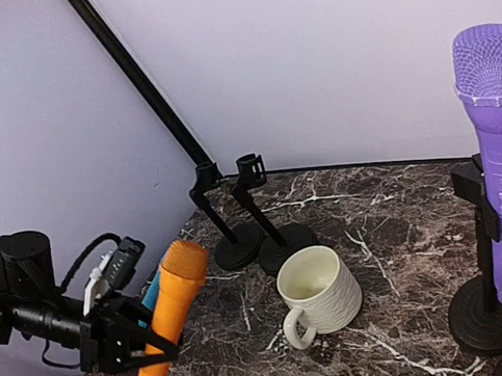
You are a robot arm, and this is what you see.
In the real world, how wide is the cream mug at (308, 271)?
The cream mug at (308, 271): about 9.2cm.
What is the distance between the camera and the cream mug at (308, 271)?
About 49.4cm from the camera.
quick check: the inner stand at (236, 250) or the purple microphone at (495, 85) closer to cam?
The purple microphone.
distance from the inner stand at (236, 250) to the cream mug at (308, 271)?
roughly 22.6cm
